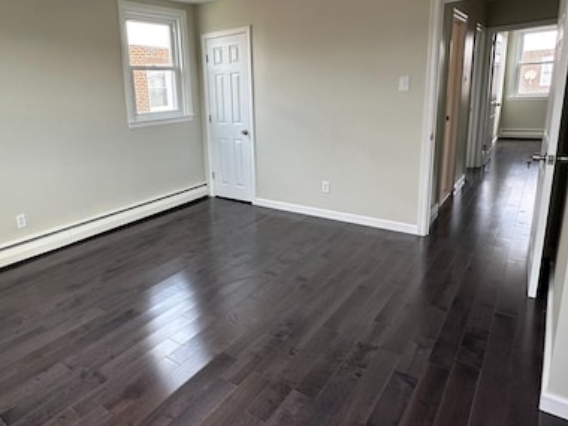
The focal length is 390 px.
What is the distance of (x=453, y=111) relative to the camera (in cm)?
476

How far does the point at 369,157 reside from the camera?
156 inches

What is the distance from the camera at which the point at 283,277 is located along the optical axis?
3046 mm

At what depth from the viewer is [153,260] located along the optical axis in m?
3.24

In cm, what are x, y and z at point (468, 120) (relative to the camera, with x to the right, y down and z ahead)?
(251, -136, 595)

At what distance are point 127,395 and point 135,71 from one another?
10.8ft

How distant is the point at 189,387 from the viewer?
1931mm

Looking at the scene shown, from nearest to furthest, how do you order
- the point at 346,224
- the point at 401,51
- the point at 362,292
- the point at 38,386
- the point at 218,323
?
1. the point at 38,386
2. the point at 218,323
3. the point at 362,292
4. the point at 401,51
5. the point at 346,224

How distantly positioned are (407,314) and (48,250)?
2979mm

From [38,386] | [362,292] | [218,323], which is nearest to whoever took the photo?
[38,386]

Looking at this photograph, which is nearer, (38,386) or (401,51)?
(38,386)

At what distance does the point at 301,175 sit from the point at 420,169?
1216 millimetres

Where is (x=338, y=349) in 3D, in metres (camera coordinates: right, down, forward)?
(0.26, 0.73, 2.30)

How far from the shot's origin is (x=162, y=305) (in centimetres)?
259

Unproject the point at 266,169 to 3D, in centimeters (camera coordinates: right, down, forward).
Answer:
(-24, -54, 460)

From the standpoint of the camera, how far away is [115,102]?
370 cm

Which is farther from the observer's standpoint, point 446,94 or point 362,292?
point 446,94

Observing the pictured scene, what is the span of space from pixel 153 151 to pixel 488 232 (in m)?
3.49

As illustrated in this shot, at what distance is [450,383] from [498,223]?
8.77ft

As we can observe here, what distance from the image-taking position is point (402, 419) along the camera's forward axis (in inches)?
74.0

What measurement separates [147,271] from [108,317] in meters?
0.66

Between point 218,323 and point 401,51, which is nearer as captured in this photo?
point 218,323

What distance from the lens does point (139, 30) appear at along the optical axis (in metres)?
3.90
